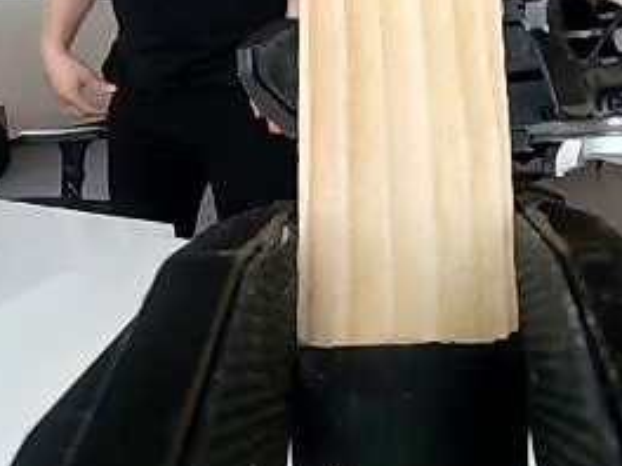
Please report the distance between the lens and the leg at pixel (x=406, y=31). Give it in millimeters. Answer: about 99 mm
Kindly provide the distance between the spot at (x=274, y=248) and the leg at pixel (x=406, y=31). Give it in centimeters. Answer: about 3.8 cm
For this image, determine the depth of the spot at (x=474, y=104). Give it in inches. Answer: about 3.8 in
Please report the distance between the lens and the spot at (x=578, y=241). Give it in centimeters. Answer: about 7.6 cm
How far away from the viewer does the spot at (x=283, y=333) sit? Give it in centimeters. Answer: about 8.6 cm
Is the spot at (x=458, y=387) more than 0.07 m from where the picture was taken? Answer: yes
